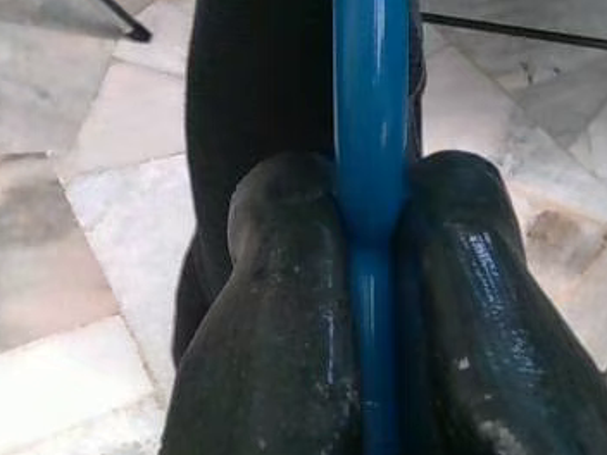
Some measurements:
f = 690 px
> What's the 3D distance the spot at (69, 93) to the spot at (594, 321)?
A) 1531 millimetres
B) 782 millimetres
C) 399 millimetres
B) 782 millimetres
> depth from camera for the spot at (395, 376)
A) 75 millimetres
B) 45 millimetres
A) 75 millimetres
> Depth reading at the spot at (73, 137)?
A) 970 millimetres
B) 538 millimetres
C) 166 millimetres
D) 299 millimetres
A) 970 millimetres
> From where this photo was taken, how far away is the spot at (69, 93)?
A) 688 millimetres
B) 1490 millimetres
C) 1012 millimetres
C) 1012 millimetres
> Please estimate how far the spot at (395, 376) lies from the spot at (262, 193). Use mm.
27 millimetres.
